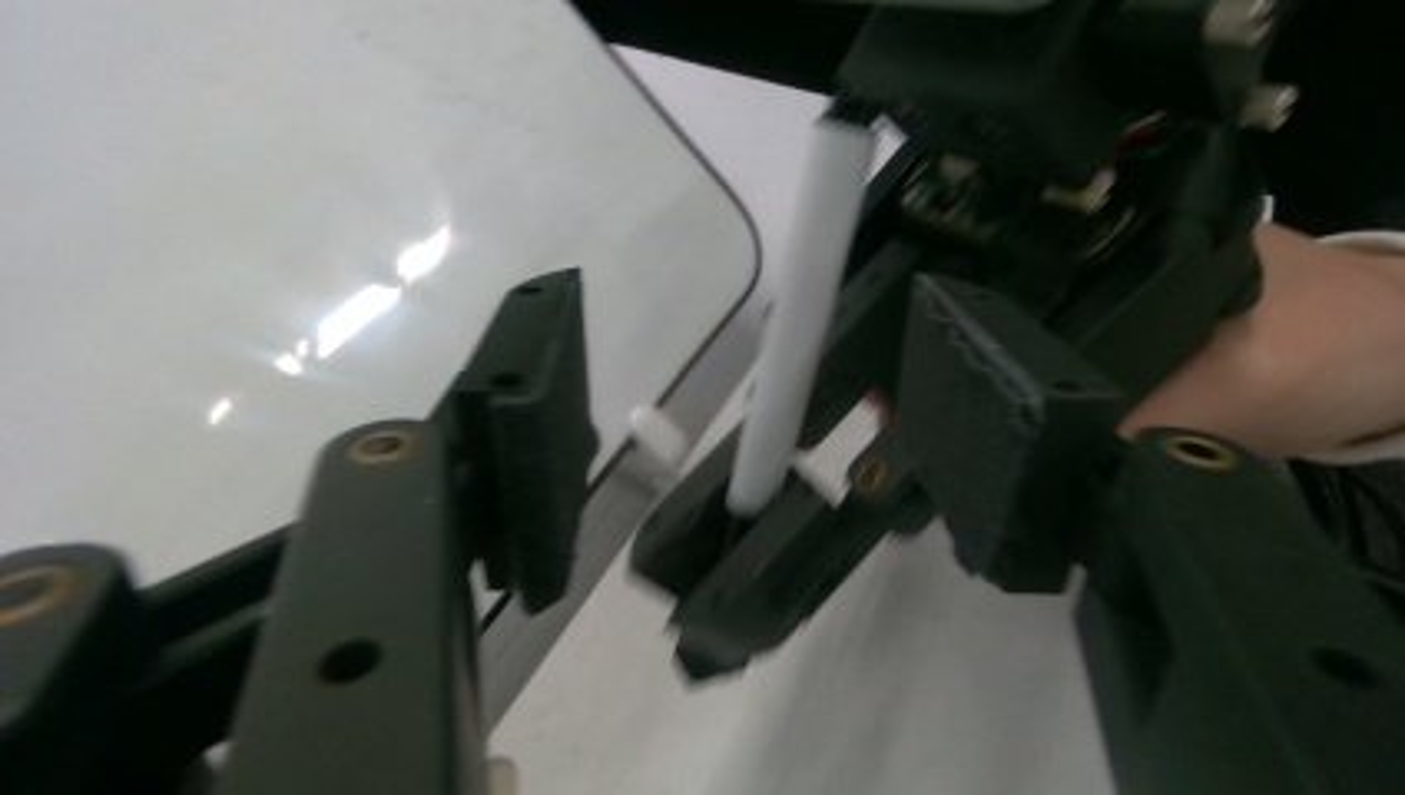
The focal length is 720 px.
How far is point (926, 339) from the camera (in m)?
0.107
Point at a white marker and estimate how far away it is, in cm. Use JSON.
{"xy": [840, 140], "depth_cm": 11.8}
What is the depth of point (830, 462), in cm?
27.1
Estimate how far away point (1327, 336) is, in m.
0.139
